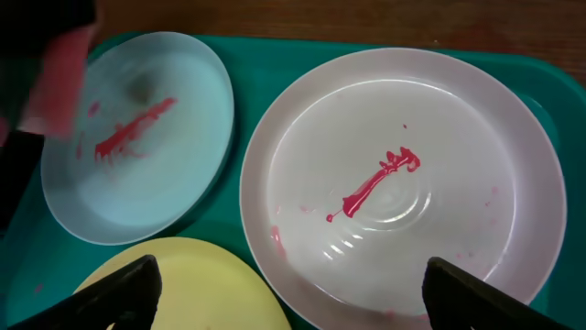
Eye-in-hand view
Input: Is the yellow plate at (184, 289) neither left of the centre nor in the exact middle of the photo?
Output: no
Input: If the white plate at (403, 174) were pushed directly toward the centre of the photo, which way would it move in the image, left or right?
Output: left
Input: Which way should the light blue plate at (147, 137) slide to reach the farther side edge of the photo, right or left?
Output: right
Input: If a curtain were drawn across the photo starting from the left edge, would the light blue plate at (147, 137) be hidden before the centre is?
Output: yes
